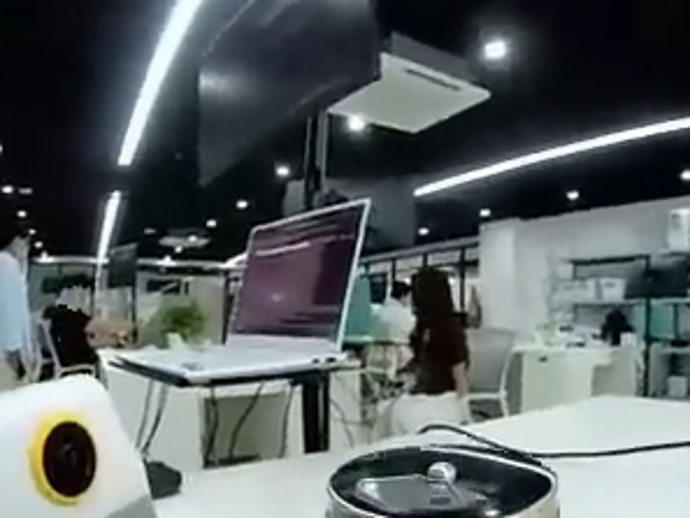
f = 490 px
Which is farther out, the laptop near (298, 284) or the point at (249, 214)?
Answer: The point at (249, 214).
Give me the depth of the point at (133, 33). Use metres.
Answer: Approx. 2.968 m.
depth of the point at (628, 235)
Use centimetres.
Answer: Approx. 506.0 cm.
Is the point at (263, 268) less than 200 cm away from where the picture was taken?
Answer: Yep.
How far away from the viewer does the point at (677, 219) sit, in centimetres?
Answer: Approx. 438.9 cm.
